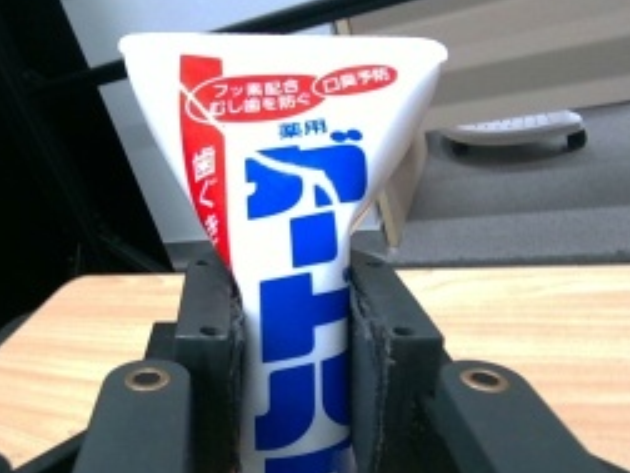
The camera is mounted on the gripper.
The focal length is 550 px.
How far from the camera would you say the spot at <378, 271> is in metres? About 0.099 m
Does the toothpaste tube @ <286, 211> or the spot at <621, 146> sit farther from the camera? The spot at <621, 146>
If you stretched a string from the toothpaste tube @ <286, 211> straight to the spot at <13, 98>, how long would it be in metres? About 1.341 m
How far into the scene is the spot at <6, 216>, counting from the camera in metres? About 1.307 m
Quick one: the spot at <401, 304> or the spot at <13, 98>, which is farther out from the camera? The spot at <13, 98>
Does the spot at <218, 108> appear deeper in the image than the spot at <458, 36>? (Y/N) N
The spot at <401, 304> to the spot at <378, 271>, how far in metres? About 0.013 m
How far apart are the spot at <458, 36> and the spot at <218, 108> in real space, point to point in metres? About 1.235 m
